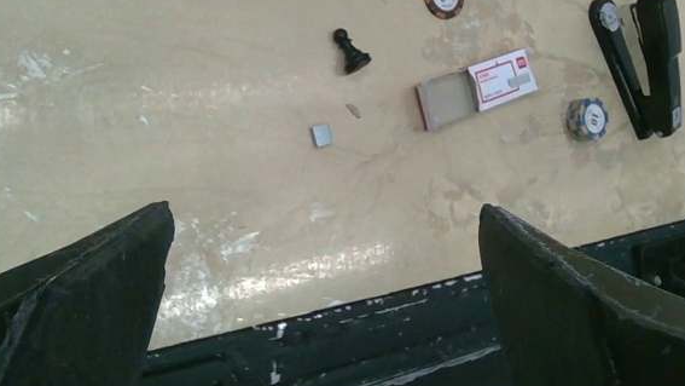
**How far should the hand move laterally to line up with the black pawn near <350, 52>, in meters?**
Right by 0.007m

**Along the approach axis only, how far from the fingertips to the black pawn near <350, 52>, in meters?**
0.212m

